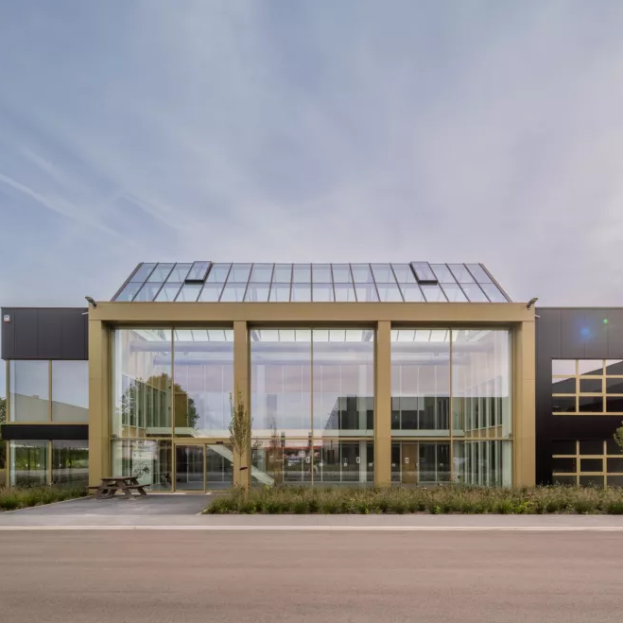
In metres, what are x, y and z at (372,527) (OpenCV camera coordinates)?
(1.51, 5.38, 14.64)

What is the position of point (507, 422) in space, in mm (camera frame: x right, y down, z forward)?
(7777, 4399, 23225)

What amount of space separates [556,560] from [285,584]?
5.29 metres

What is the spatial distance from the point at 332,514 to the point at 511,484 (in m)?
9.34

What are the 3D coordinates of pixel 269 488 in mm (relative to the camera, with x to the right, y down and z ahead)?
(-1393, 5925, 19674)

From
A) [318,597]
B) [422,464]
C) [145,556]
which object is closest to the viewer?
[318,597]

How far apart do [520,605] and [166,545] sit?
7.35 m

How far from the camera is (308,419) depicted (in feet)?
76.8

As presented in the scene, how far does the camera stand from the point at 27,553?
1159 centimetres

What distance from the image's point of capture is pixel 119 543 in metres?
12.7

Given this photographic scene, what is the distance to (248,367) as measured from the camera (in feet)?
76.7

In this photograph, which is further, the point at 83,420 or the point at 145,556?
the point at 83,420

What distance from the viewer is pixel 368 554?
11.4 metres

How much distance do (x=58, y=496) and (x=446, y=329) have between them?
15762 mm

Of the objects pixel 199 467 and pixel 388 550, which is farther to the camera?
pixel 199 467

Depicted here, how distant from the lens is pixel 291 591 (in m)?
8.67

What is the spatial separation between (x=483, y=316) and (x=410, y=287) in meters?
3.44

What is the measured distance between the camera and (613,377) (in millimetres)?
23203

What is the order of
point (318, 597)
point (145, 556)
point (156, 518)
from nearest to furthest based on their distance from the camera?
point (318, 597)
point (145, 556)
point (156, 518)

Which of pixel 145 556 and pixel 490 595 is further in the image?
pixel 145 556

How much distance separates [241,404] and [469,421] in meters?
9.42

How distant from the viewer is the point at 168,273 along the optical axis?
26.1 m

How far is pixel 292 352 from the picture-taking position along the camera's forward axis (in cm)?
2383
